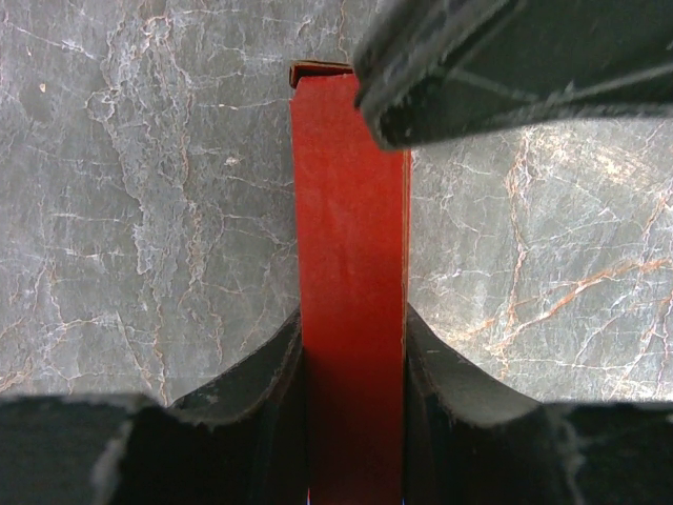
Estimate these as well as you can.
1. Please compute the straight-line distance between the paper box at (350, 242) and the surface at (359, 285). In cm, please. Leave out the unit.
1.0
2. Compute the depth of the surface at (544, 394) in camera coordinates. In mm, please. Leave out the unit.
190
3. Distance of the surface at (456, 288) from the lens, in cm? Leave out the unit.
18.1
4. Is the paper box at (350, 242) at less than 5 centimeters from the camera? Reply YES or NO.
NO
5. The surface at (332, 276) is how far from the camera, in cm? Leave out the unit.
9.7
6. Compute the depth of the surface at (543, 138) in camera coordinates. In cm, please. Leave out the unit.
16.6
